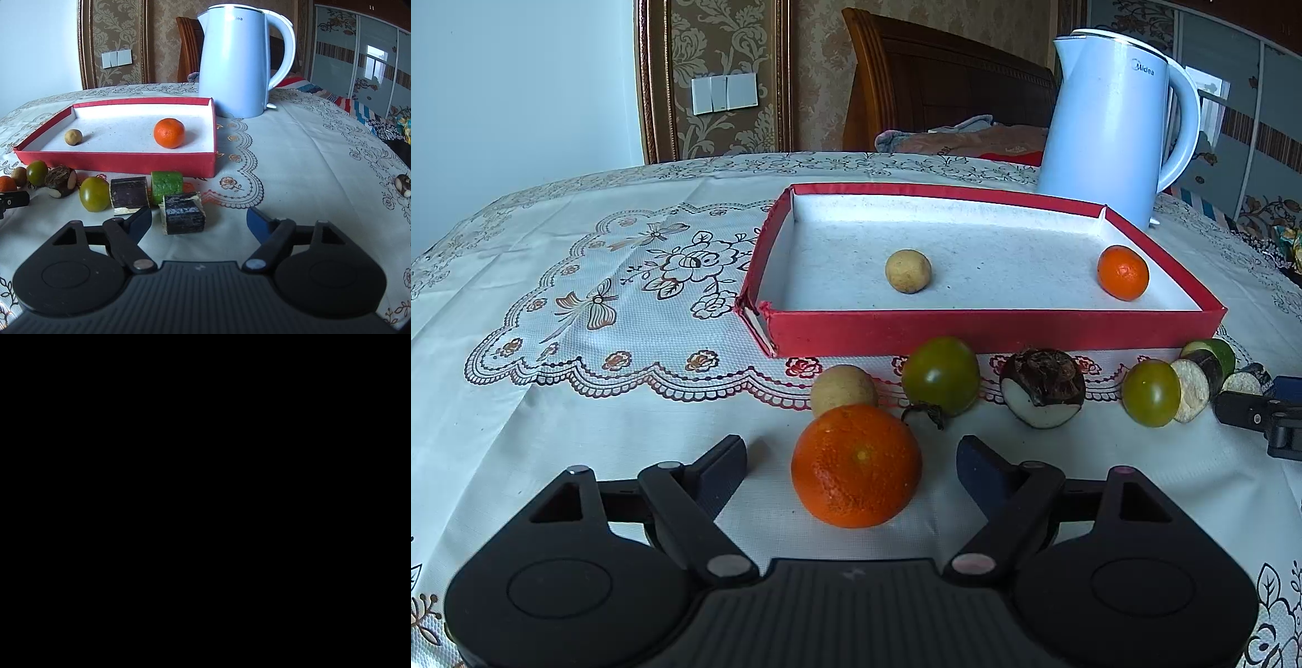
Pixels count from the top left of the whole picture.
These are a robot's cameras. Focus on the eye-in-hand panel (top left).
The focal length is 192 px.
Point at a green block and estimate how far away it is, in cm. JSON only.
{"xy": [167, 186], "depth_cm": 16.3}
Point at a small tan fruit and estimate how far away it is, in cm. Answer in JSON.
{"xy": [73, 137], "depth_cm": 25.6}
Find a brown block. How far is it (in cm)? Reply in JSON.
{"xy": [129, 193], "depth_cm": 15.3}
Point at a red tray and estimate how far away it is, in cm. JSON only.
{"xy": [116, 163], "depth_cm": 20.1}
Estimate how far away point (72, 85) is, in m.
0.813
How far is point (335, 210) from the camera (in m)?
0.166
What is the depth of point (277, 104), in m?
0.455
